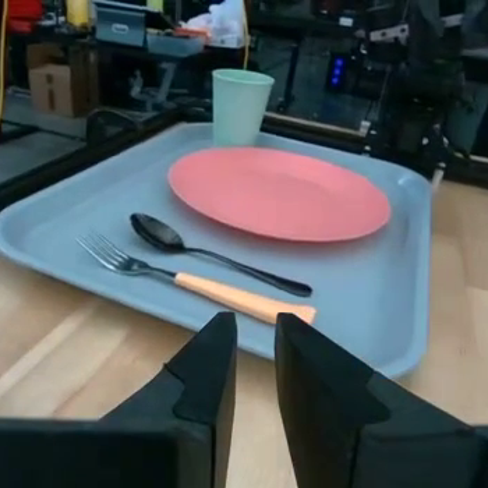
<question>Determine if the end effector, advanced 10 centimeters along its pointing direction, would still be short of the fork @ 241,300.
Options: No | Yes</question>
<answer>Yes</answer>
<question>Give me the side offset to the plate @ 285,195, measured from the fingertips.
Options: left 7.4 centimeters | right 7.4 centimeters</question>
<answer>right 7.4 centimeters</answer>
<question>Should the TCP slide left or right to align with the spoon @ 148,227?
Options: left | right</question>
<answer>left</answer>
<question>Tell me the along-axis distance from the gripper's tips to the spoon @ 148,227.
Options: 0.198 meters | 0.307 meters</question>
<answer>0.307 meters</answer>
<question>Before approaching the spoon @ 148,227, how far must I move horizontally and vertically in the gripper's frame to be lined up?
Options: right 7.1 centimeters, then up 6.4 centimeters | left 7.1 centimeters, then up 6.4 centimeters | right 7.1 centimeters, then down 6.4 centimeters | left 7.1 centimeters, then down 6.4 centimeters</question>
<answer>left 7.1 centimeters, then down 6.4 centimeters</answer>
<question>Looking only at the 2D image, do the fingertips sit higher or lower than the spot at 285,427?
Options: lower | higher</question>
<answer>higher</answer>
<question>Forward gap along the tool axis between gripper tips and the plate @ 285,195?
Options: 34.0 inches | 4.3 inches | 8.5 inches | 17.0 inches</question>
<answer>17.0 inches</answer>
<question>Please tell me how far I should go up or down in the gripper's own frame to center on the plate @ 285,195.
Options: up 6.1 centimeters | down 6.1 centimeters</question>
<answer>down 6.1 centimeters</answer>
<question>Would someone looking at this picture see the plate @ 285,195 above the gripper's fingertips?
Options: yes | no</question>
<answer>yes</answer>
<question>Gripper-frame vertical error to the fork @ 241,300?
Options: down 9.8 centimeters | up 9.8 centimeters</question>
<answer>down 9.8 centimeters</answer>
